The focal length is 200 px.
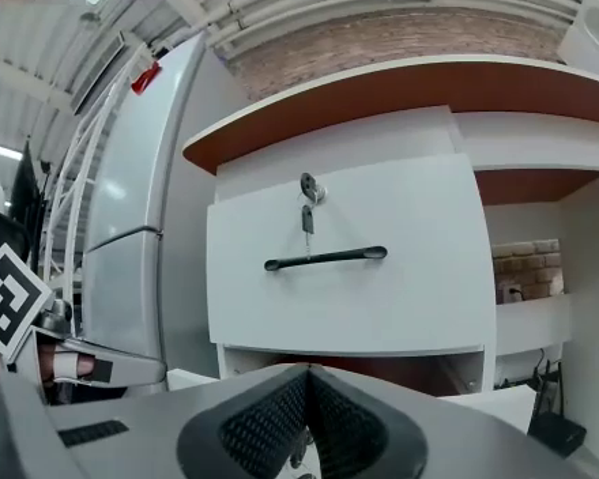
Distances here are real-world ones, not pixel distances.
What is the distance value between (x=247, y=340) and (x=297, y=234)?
123mm

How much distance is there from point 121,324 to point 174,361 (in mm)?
161

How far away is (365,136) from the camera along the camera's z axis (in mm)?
218

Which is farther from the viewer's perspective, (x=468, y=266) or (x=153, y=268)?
(x=153, y=268)

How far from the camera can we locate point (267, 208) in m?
0.219

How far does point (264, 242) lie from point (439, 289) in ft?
0.550

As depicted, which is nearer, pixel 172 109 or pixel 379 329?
pixel 379 329

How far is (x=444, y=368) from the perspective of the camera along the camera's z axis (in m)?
0.206

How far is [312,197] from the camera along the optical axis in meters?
0.183

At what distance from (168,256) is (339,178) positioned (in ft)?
1.507

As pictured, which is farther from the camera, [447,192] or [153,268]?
[153,268]

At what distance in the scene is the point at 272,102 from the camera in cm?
20.5

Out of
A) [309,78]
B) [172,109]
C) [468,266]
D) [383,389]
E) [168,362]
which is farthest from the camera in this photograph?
[309,78]

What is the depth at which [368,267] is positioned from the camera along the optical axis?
0.556ft

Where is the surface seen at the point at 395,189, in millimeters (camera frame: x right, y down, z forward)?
(85, -46, 173)

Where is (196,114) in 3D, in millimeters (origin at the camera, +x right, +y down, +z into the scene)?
(-328, -404, 587)

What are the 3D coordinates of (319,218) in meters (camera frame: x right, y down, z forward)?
(0.019, -0.020, 0.195)

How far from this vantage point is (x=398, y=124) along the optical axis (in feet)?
0.673

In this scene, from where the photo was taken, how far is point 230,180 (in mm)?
285

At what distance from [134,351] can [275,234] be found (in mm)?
474

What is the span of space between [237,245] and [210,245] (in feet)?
0.142

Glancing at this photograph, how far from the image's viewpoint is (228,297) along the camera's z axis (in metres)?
0.218

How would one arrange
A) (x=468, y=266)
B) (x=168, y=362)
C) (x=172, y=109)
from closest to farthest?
(x=468, y=266) < (x=168, y=362) < (x=172, y=109)
